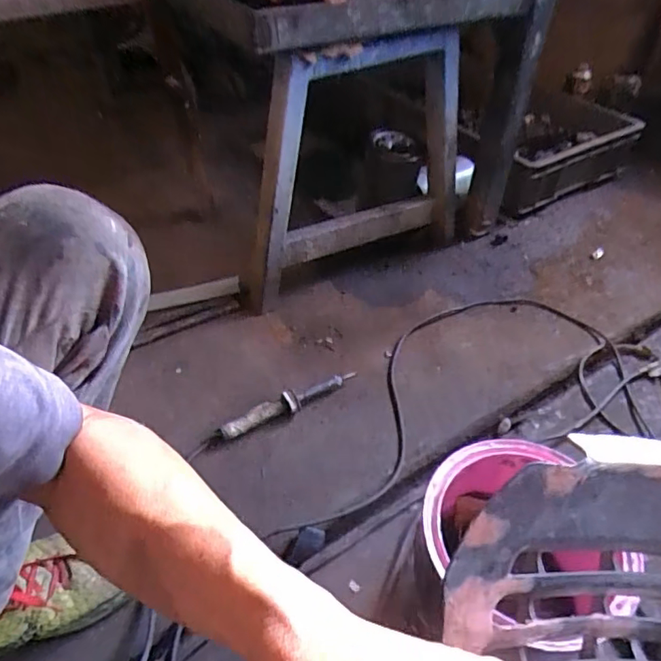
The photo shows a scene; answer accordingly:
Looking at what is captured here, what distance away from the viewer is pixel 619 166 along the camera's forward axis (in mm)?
1174

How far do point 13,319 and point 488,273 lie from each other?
78.7 cm

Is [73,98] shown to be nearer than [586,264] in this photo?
No

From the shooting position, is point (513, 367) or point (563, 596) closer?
point (563, 596)

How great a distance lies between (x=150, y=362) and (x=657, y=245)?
93.5 cm

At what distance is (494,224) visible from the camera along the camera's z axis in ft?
3.366

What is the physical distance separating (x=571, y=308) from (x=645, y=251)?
23.9cm

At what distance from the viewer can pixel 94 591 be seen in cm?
51.7

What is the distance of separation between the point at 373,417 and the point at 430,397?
91mm

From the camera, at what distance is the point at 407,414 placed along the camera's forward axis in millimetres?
735

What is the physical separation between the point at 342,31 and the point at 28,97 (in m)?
1.104

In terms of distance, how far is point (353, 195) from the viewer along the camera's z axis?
1051 mm

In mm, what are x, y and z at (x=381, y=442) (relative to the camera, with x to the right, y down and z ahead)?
(68, 148, 695)

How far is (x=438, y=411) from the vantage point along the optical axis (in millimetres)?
729

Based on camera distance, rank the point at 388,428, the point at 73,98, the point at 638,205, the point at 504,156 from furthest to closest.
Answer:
the point at 73,98, the point at 638,205, the point at 504,156, the point at 388,428

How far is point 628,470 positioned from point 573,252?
2.510 ft

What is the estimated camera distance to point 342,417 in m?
0.722

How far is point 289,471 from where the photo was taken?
661 millimetres

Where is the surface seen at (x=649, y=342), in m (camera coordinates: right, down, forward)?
(0.500, 0.019, 0.820)

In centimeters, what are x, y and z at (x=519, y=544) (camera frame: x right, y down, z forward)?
(10.9, 12.3, 30.1)

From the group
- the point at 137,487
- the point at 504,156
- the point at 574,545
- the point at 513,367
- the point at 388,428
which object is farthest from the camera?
the point at 504,156

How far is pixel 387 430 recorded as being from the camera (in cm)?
70.9

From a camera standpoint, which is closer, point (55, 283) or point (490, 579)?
point (490, 579)
